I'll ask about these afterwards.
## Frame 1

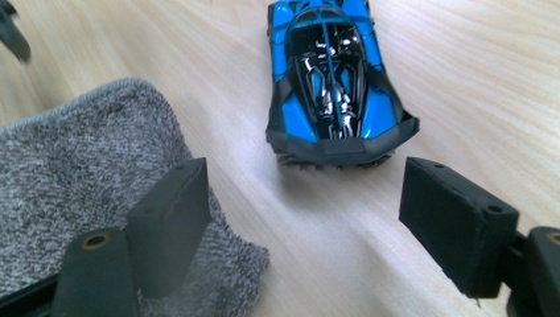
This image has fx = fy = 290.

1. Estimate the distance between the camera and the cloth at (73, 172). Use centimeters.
13.2 cm
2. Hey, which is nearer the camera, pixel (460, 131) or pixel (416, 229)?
pixel (416, 229)
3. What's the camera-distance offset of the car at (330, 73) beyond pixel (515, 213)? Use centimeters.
8.4 cm
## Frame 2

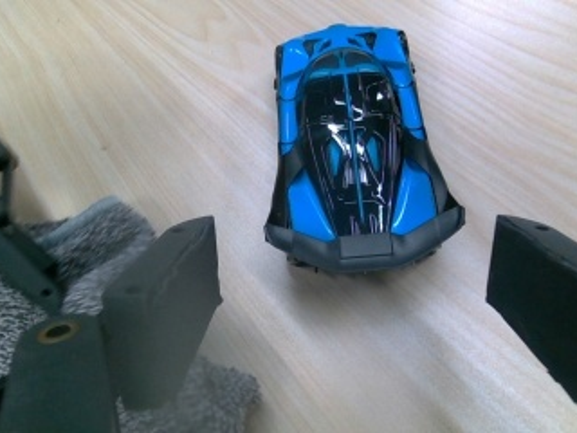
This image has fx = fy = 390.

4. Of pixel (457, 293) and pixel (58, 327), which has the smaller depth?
pixel (58, 327)
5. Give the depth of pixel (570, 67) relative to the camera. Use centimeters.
19.0 cm
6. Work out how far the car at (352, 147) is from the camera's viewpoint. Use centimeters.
15.2 cm
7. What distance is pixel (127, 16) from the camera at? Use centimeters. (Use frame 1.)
25.0 cm
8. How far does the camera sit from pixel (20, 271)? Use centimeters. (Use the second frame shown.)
14.6 cm
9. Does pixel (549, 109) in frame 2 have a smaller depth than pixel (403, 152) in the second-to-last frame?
no
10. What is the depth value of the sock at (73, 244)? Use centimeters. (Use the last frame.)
16.5 cm
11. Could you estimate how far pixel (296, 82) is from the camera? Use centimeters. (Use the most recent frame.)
18.6 cm
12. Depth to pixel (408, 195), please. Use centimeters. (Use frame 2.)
13.9 cm
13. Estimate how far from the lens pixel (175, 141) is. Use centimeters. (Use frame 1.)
13.4 cm
